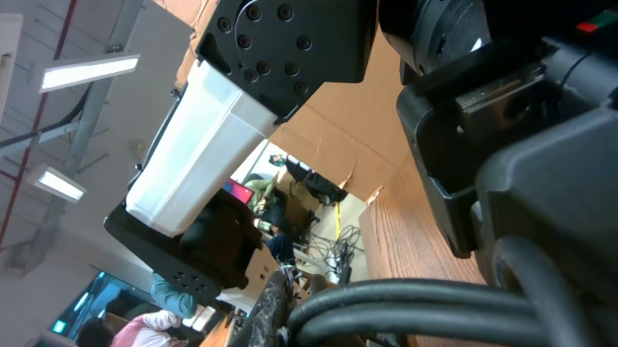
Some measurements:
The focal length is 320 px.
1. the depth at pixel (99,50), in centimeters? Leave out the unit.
307.9
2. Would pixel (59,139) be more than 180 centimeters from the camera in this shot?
Yep.
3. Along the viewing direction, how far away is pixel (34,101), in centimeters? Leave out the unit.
306.7
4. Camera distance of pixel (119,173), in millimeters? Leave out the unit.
3990
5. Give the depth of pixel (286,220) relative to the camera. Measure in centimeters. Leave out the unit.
355.5
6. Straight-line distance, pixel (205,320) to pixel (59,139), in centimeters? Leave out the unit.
306.0
